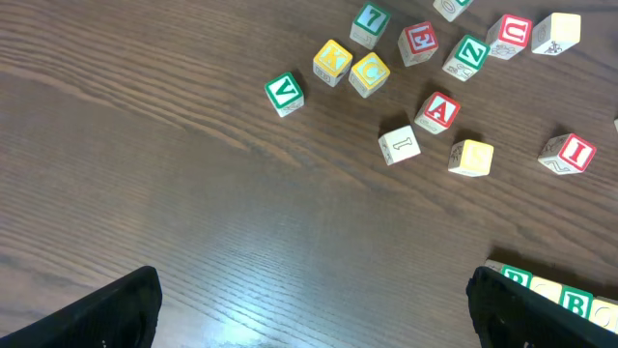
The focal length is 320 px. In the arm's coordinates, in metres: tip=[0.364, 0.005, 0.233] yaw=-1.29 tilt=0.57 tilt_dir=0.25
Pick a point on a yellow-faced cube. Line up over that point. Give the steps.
Yellow-faced cube: pixel (333, 58)
Spot straight below the gripper: (305, 231)
Gap right in the picture ≈ 0.026 m
Gap up in the picture ≈ 0.176 m
Picture right, in the arm's axes = (cos(yaw), sin(yaw)) = (cos(-1.29), sin(-1.29)) = (0.277, -0.961)
Picture up, in the arm's axes = (-sin(yaw), cos(yaw)) = (0.961, 0.277)
Move = gap right × picture right + gap up × picture up = 0.026 × (0.277, -0.961) + 0.176 × (0.961, 0.277) = (0.176, 0.024) m
New position = tip + move = (0.364, 0.005) + (0.176, 0.024) = (0.540, 0.029) m
Length of the move = √(0.176² + 0.024²) = 0.178 m
Lined up already (within 0.02 m)? 0.178 ≥ 0.02, so no
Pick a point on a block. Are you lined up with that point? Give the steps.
Block: pixel (567, 154)
Spot straight below the gripper: (305, 231)
Gap right in the picture ≈ 0.259 m
Gap up in the picture ≈ 0.080 m
Picture right, in the arm's axes = (cos(yaw), sin(yaw)) = (cos(-1.29), sin(-1.29)) = (0.277, -0.961)
Picture up, in the arm's axes = (-sin(yaw), cos(yaw)) = (0.961, 0.277)
Move = gap right × picture right + gap up × picture up = 0.259 × (0.277, -0.961) + 0.080 × (0.961, 0.277) = (0.149, -0.227) m
New position = tip + move = (0.364, 0.005) + (0.149, -0.227) = (0.513, -0.222) m
Length of the move = √(0.149² + (-0.227)²) = 0.272 m
Lined up (within 0.02 m)? 0.272 ≥ 0.02, so no
